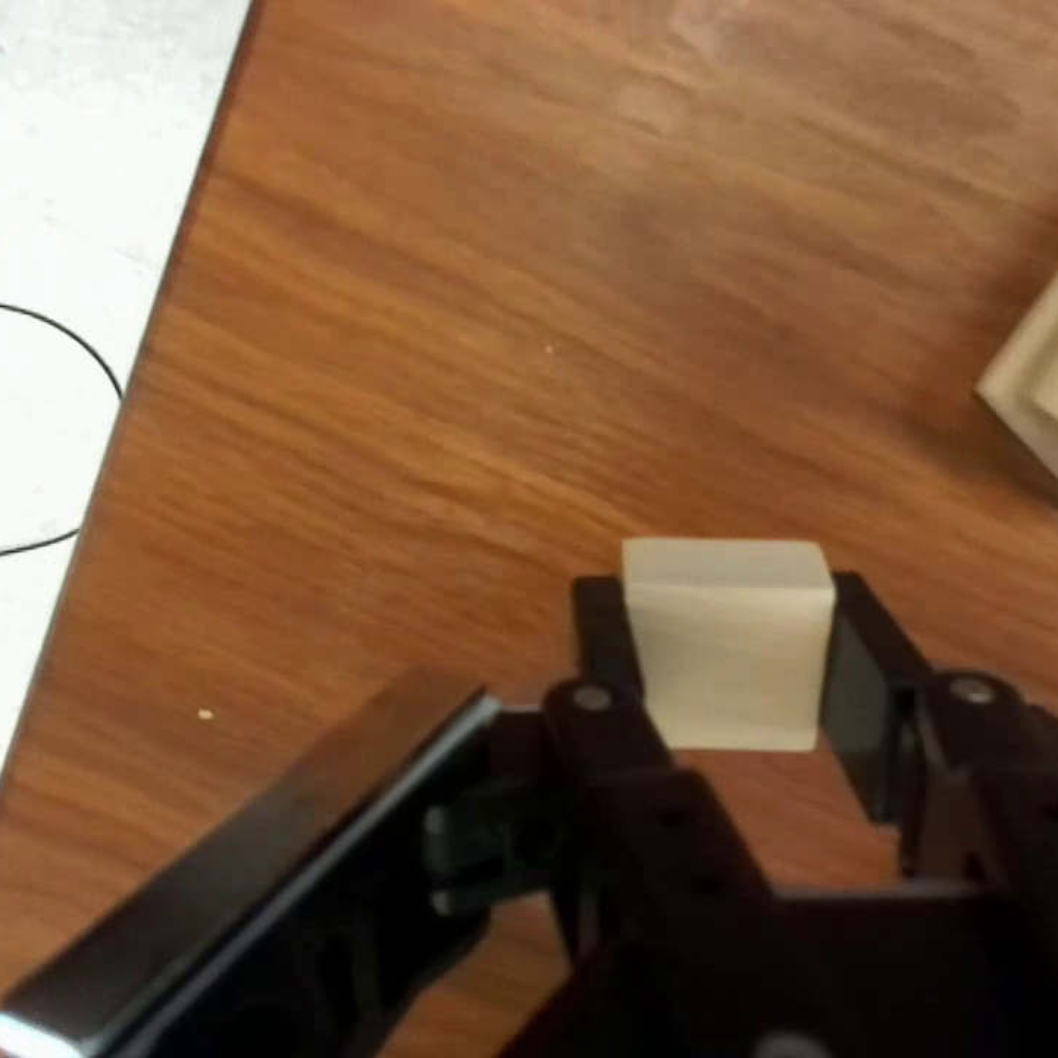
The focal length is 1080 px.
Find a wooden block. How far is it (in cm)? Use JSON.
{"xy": [729, 597], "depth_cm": 15.5}
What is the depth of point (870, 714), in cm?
14.3
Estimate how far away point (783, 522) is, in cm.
19.3
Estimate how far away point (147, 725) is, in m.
0.21
